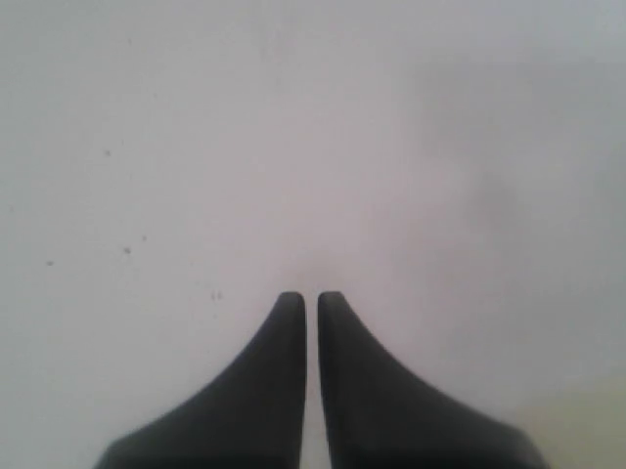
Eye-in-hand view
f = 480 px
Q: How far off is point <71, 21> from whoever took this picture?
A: Approx. 25.1 centimetres
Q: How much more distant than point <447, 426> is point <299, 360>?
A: Approx. 2.2 centimetres
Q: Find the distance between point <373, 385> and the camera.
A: Approx. 6.9 centimetres
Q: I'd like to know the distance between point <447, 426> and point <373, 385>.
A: Approx. 1.4 centimetres
